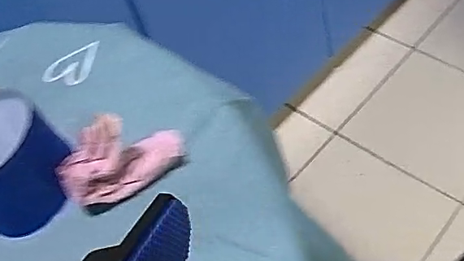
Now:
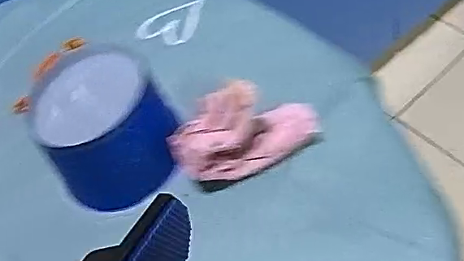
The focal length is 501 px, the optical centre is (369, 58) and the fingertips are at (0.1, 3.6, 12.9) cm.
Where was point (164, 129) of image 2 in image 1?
[52, 162]
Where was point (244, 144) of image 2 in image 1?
[118, 170]
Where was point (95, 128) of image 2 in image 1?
out of view
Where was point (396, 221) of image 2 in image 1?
[250, 233]
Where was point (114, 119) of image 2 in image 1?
[6, 157]
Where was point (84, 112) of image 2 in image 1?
out of view
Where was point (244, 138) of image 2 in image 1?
[118, 165]
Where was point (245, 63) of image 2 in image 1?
[132, 97]
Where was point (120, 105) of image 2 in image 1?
[12, 144]
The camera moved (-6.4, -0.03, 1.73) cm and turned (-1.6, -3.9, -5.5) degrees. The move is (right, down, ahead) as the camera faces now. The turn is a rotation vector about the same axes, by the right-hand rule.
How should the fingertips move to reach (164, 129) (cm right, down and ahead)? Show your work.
Match in image 1: (52, 162)
Lens distortion: too large to triangulate
Estimated depth ~ 23.5 cm
Right of the camera ~ -10.3 cm
Down from the camera ~ 3.6 cm
Offset = (right, down, depth) - fingertips = (-10.3, 3.6, 23.5) - (0.1, 3.6, 12.9) = (-10.4, 0.0, 10.6) cm
Between the fingers? no
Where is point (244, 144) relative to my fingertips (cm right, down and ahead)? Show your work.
Match in image 1: (118, 170)
Lens distortion: too large to triangulate
Estimated depth ~ 24.3 cm
Right of the camera ~ -6.3 cm
Down from the camera ~ 4.3 cm
Offset = (right, down, depth) - fingertips = (-6.3, 4.3, 24.3) - (0.1, 3.6, 12.9) = (-6.4, 0.7, 11.4) cm
Between the fingers? no
